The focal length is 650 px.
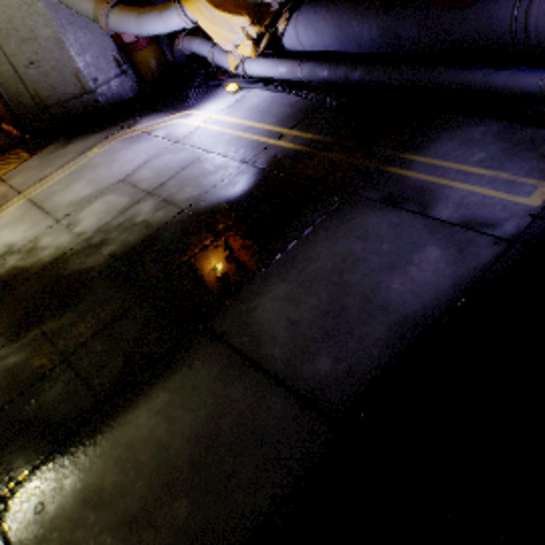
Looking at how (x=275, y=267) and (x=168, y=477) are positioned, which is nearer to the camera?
(x=168, y=477)

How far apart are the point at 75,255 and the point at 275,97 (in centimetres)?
276

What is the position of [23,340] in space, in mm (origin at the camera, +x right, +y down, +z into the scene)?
(-1908, 457, 5372)

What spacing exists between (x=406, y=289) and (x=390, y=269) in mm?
236

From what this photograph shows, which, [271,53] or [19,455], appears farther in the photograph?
[271,53]

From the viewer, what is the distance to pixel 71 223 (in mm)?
6736

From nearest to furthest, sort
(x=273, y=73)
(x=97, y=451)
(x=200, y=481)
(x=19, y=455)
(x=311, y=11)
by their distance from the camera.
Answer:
(x=200, y=481) → (x=97, y=451) → (x=19, y=455) → (x=311, y=11) → (x=273, y=73)

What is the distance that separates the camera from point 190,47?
8.47 metres

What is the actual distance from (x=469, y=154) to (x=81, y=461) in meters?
3.27

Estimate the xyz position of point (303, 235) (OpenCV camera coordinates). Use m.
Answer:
(0.24, -0.31, 4.85)

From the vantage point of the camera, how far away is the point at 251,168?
6.04 metres

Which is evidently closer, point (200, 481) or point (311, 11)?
point (200, 481)

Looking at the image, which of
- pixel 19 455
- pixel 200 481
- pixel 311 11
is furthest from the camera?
pixel 311 11

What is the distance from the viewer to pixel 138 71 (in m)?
9.42

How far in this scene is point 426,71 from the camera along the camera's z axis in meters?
5.40

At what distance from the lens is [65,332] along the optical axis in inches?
205

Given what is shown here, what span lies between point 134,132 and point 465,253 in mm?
5386

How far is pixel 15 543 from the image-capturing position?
3837 millimetres

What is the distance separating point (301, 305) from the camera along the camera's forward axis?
4266mm

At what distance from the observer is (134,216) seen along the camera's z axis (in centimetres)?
626

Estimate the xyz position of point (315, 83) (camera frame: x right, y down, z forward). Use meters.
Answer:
(0.50, -2.14, 7.02)

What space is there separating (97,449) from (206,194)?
2580 mm

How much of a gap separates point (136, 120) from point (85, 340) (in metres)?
4.33
